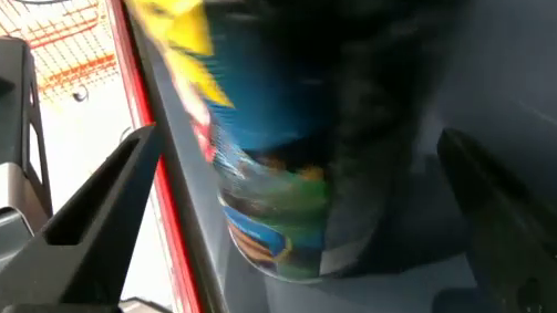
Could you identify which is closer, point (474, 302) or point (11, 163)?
point (474, 302)

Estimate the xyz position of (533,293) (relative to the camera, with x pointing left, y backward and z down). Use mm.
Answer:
(-54, -77, 29)

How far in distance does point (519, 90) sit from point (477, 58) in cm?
3.0

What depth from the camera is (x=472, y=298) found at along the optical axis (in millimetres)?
151

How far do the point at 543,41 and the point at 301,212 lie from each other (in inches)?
8.58

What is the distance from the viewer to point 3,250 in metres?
0.322

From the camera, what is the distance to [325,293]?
15.6 cm

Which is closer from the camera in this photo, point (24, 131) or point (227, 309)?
point (227, 309)

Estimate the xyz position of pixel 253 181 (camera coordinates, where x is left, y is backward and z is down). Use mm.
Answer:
(6, -88, 6)

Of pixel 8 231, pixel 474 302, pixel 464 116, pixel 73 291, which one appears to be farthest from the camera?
pixel 8 231

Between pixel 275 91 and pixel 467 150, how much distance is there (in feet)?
0.232

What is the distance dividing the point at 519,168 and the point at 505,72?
0.065 meters

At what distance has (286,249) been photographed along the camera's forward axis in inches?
4.66

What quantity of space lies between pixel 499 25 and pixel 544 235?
201mm

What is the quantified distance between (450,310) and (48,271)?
145 mm

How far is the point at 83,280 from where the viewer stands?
0.071 m

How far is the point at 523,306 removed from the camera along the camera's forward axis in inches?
3.19

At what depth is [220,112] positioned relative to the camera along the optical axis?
71mm

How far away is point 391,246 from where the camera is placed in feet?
0.538

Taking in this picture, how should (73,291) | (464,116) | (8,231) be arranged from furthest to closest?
(8,231) > (464,116) > (73,291)

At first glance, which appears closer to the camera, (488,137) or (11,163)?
(488,137)

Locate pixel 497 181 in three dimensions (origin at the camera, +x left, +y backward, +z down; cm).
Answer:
(-5.6, -9.3, 0.7)

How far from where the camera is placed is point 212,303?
0.518 feet
